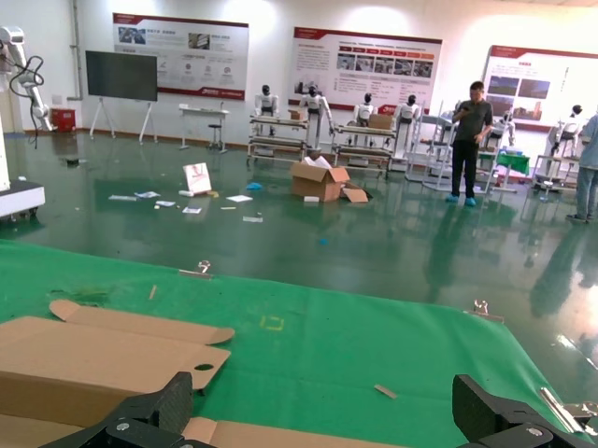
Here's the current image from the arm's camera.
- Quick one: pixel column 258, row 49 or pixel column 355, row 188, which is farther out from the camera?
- Of pixel column 355, row 188 and pixel column 258, row 49, the more distant from the viewpoint is pixel column 258, row 49.
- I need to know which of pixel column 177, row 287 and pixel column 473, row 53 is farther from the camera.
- Looking at pixel column 177, row 287 and pixel column 473, row 53, the one further back is pixel column 473, row 53.
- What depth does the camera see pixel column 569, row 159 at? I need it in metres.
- In this image, the depth of pixel column 569, row 159 is roughly 4.20 m.
